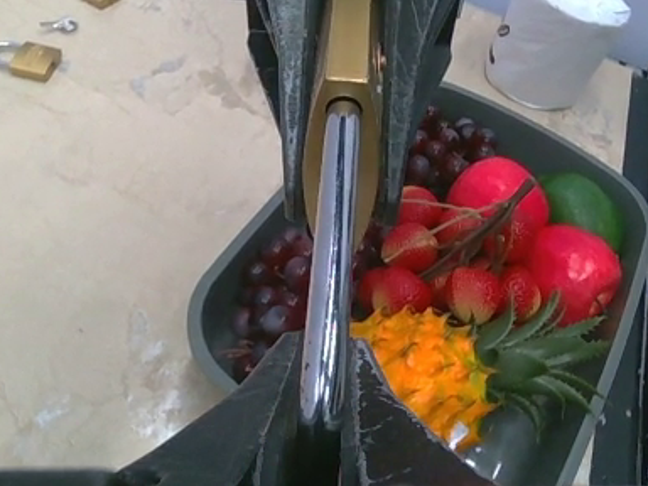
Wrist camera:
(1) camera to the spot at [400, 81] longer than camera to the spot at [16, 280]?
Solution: no
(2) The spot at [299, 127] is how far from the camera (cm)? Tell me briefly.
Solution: Estimated at 16.0 centimetres.
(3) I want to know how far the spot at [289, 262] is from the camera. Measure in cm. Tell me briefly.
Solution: It's roughly 42.5 centimetres from the lens.
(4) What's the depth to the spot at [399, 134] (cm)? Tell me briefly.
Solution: About 16.2 centimetres.
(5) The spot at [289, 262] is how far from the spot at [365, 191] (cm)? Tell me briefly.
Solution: Roughly 27.5 centimetres.
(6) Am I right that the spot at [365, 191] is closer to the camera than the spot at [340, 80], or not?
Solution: no
